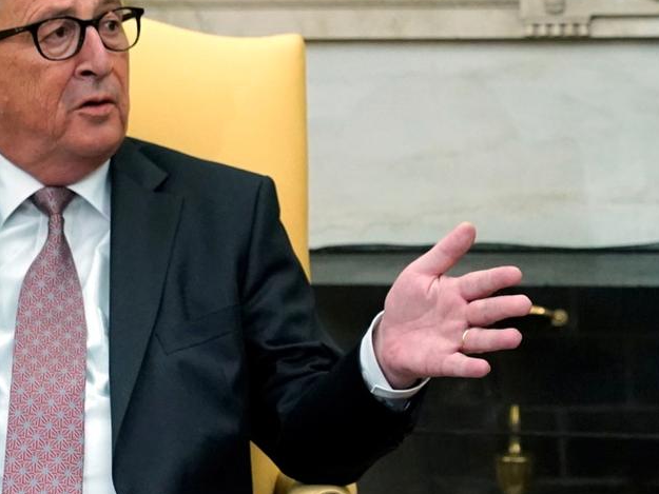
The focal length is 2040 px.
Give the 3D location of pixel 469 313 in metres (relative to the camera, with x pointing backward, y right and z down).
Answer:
(-2.06, 0.14, 0.07)

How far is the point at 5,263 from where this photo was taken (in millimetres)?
2396

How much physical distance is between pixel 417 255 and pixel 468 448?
1.21 ft

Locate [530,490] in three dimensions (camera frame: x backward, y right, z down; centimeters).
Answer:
(-350, 35, 42)

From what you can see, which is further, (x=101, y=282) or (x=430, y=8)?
(x=430, y=8)

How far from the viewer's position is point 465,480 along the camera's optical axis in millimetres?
3590

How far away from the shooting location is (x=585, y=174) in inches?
144

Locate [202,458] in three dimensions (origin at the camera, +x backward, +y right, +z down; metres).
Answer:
(-2.22, -0.14, 0.23)

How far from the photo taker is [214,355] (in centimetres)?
229

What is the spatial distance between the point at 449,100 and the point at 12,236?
1431 millimetres

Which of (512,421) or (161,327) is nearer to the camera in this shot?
(161,327)

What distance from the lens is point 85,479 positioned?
2.25 m

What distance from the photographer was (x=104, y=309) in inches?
92.1

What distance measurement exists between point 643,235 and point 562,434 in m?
0.41

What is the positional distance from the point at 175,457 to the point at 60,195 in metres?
0.37

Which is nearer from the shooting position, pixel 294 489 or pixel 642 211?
pixel 294 489

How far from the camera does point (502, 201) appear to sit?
368cm

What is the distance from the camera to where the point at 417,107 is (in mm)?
3701

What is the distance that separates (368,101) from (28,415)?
5.22 feet

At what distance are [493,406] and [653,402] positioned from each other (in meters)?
0.28

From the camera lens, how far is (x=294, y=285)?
7.86ft
